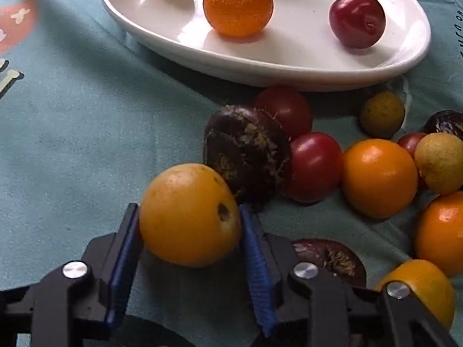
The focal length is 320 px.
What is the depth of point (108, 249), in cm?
9.0
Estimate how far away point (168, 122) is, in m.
0.161
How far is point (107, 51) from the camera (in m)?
0.183
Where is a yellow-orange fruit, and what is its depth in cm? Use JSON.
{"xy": [183, 224], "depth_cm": 9.8}
